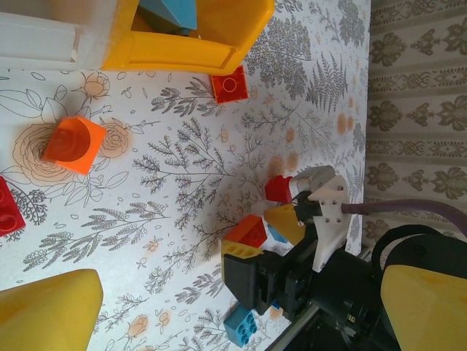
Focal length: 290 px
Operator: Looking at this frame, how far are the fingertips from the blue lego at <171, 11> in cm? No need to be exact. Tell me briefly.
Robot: The fingertips are 19 centimeters from the blue lego at <171, 11>.
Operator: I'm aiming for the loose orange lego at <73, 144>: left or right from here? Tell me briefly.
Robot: Easy: left.
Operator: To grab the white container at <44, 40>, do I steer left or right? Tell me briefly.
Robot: left
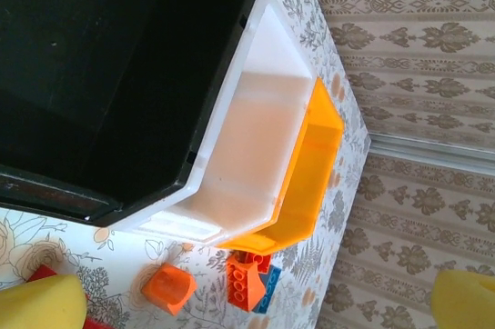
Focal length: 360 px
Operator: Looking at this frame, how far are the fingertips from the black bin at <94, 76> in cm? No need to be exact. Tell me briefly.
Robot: The fingertips are 18 centimeters from the black bin at <94, 76>.
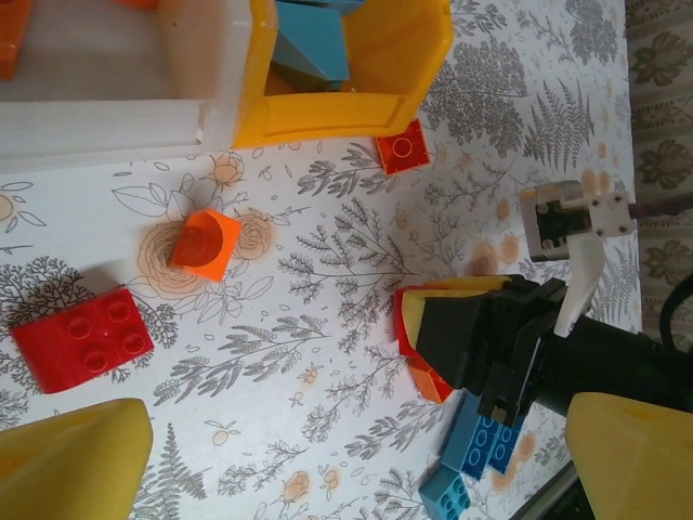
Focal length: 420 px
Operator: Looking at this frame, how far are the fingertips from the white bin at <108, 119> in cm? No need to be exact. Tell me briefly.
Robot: The fingertips are 15 centimeters from the white bin at <108, 119>.
